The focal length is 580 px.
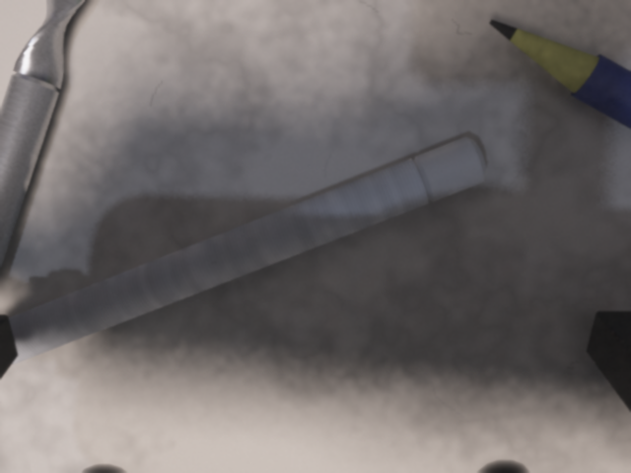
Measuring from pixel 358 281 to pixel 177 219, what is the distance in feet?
0.12

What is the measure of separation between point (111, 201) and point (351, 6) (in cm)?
5.9

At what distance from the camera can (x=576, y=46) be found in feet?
0.35

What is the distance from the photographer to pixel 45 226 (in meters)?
0.11

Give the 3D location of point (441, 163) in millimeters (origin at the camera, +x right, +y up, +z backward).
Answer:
(22, 13, -99)

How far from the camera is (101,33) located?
0.370ft

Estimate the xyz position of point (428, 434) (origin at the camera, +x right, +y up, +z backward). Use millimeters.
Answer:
(21, -37, -108)

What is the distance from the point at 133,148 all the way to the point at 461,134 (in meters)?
0.06

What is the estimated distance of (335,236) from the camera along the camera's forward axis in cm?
10.3

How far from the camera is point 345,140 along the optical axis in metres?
0.11

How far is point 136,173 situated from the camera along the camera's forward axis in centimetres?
11.3

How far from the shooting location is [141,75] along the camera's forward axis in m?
0.11

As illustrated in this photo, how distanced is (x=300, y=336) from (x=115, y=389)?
0.04 metres

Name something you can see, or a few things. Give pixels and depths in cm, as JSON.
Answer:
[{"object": "pen", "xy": [249, 247], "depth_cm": 10.2}]

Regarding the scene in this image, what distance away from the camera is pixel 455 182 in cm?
10.0
